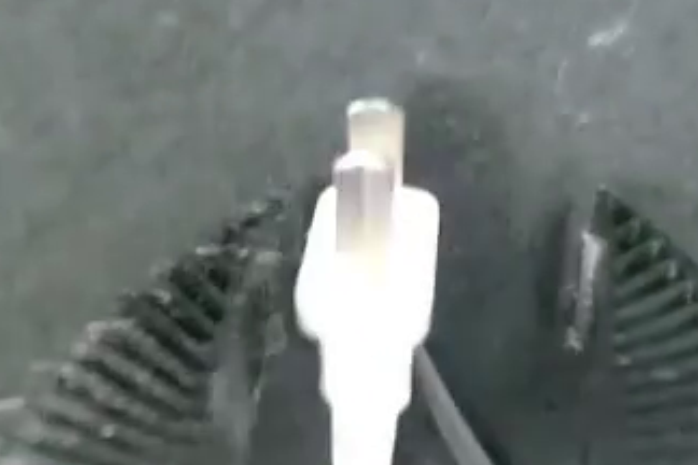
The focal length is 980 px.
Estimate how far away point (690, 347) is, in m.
0.096
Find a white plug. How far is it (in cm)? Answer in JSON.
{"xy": [365, 291], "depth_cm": 11.1}
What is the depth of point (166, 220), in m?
0.127
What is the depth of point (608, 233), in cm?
11.3
